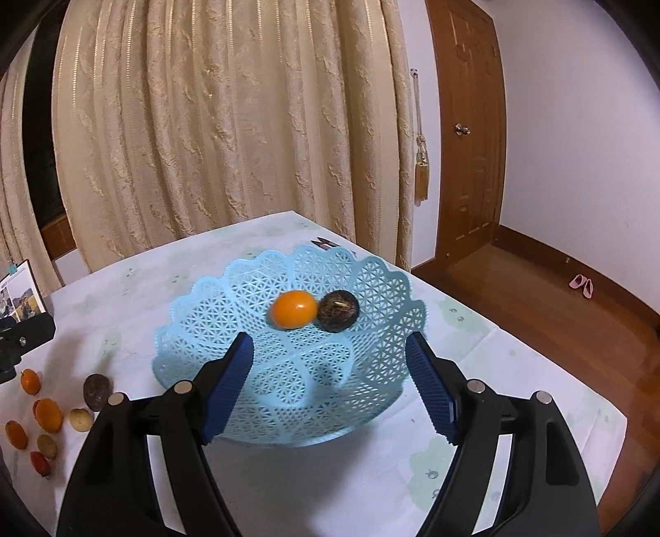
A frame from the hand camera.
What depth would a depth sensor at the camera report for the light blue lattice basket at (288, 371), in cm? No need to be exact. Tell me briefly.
Roughly 20cm from the viewpoint.
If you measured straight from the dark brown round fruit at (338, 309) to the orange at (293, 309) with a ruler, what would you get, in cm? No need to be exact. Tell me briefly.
Straight line: 4cm.
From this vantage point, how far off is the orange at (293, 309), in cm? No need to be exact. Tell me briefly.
About 23cm from the camera.
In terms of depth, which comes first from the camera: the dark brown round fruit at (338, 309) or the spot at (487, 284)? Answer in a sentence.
That would be the dark brown round fruit at (338, 309).
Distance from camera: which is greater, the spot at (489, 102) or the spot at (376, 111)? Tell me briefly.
Looks like the spot at (489, 102).
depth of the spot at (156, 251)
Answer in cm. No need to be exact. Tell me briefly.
About 42cm.
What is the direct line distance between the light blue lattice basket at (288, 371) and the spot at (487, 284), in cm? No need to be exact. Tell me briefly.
Close to 172cm.
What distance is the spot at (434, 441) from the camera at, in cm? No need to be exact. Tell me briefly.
13cm or so.
